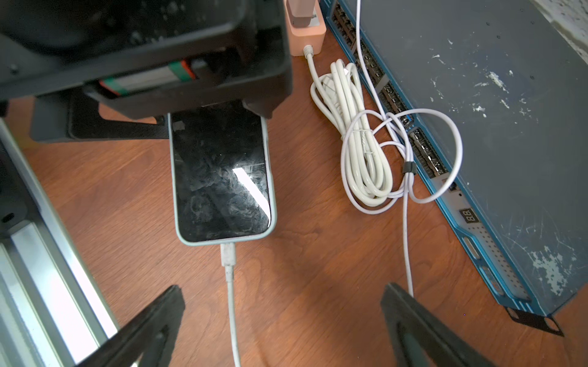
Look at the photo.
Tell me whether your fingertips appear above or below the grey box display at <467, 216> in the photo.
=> Below
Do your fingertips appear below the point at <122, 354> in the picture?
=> No
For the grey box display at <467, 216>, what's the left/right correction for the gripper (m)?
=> Right by 0.202 m
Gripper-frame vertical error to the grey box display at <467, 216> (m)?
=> Down by 0.049 m
